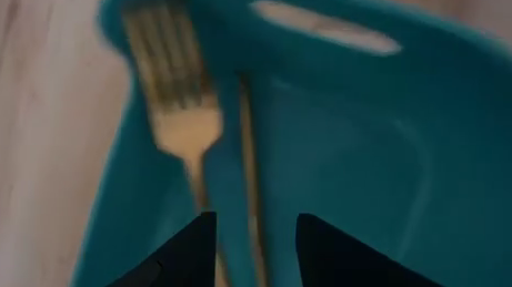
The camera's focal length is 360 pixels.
Work out where to send the fingers, relative to themselves, to reach the teal bin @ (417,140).
A. left: 2.8 in, up: 0.6 in and forward: 2.2 in
B. right: 2.8 in, up: 0.6 in and forward: 2.2 in
=> B
Lateral offset direction of the gold fork @ (179,93) relative to the TCP: left or right?
A. right
B. left
=> B
Going by the picture from the wrist, should the gripper shift up or shift down to point at the gold fork @ (179,93)?
A. down
B. up
=> B
Approach-axis distance from fingertips to the gold fork @ (179,93), please.
A. 2.2 in
B. 1.5 in
=> B
